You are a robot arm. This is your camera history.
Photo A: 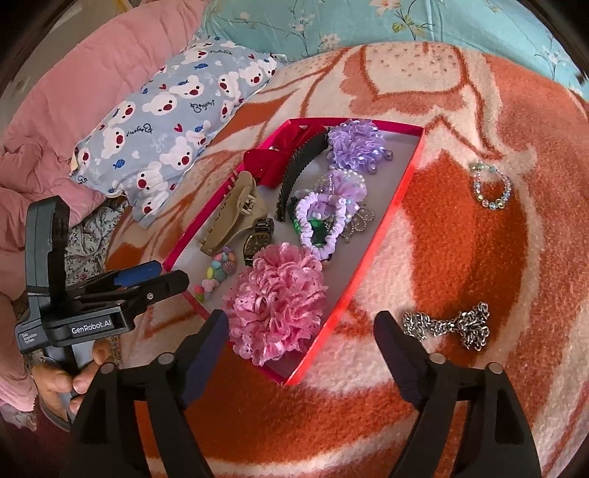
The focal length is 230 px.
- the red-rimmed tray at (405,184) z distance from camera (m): 0.189
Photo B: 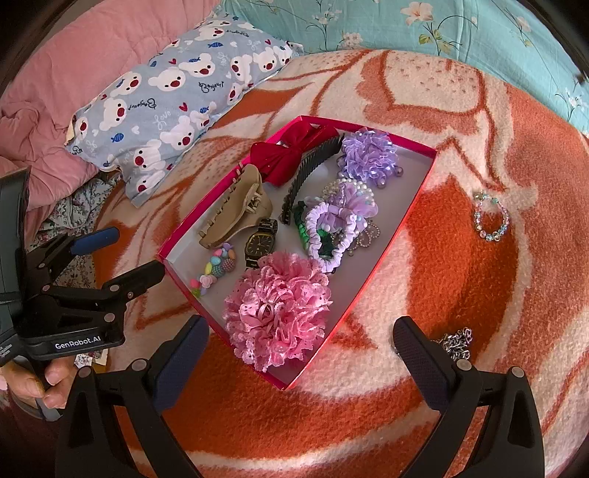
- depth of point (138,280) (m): 0.128
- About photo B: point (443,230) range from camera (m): 0.197
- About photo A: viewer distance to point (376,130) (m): 0.224
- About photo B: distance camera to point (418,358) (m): 0.079
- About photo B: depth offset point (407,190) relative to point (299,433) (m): 0.081
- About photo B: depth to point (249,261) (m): 0.218
